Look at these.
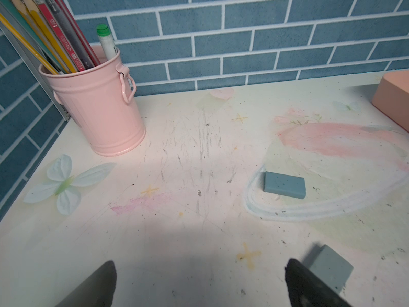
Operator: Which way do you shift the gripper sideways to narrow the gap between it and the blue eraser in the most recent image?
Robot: right
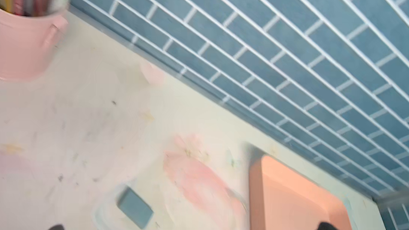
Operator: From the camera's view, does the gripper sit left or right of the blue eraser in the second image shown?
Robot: right
